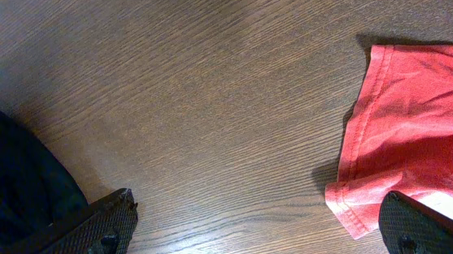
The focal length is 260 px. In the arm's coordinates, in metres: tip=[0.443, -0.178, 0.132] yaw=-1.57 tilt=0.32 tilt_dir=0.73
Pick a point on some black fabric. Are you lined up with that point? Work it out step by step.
Black fabric: pixel (42, 196)
Going straight down, the gripper lands at: (293, 117)
Offset right in the picture ≈ -0.271 m
Offset up in the picture ≈ -0.101 m
Picture right, in the arm's axes = (cos(yaw), sin(yaw)) = (cos(-1.57), sin(-1.57)) = (0.001, -1.000)
Picture up, in the arm's axes = (-sin(yaw), cos(yaw)) = (1.000, 0.001)
Move = offset right × picture right + offset up × picture up = -0.271 × (0.001, -1.000) + (-0.101) × (1.000, 0.001) = (-0.101, 0.271) m
Target = tip + move = (0.443, -0.178) + (-0.101, 0.271) = (0.342, 0.093) m
Length of the move = √((-0.101)² + 0.271²) = 0.289 m
Lined up (within 0.02 m)? 0.289 ≥ 0.02, so no
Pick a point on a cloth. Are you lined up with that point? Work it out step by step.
Cloth: pixel (433, 139)
Going straight down, the gripper lands at: (293, 117)
Offset right in the picture ≈ 0.107 m
Offset up in the picture ≈ -0.010 m
Picture right, in the arm's axes = (cos(yaw), sin(yaw)) = (cos(-1.57), sin(-1.57)) = (0.001, -1.000)
Picture up, in the arm's axes = (-sin(yaw), cos(yaw)) = (1.000, 0.001)
Move = offset right × picture right + offset up × picture up = 0.107 × (0.001, -1.000) + (-0.010) × (1.000, 0.001) = (-0.010, -0.107) m
Target = tip + move = (0.443, -0.178) + (-0.010, -0.107) = (0.433, -0.285) m
Length of the move = √((-0.010)² + (-0.107)²) = 0.107 m
Lined up (within 0.02 m)? 0.107 ≥ 0.02, so no
